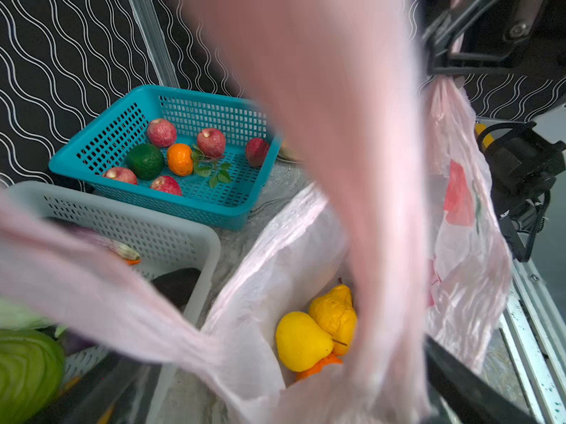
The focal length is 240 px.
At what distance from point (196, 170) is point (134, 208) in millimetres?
173

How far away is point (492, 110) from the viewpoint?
0.615m

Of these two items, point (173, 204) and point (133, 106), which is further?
point (133, 106)

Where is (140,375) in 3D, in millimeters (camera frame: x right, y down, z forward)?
(-47, 50, 80)

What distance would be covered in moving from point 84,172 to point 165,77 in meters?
0.439

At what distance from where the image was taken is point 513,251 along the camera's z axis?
397 mm

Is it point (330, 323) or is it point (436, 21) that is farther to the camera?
point (330, 323)

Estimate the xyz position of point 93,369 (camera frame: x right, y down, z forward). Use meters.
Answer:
(-0.053, 0.041, 0.068)

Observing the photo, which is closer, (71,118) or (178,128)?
(71,118)

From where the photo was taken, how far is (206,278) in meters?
0.271

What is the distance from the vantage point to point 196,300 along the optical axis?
0.847ft

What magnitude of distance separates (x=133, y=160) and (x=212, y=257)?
0.294m

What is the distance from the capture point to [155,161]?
0.460 metres

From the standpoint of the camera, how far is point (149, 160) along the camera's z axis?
452 millimetres

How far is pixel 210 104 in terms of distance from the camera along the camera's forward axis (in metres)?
0.494

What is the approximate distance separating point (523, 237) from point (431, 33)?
1.549 ft

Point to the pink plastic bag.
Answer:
(268, 264)

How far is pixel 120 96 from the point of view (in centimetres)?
53.8
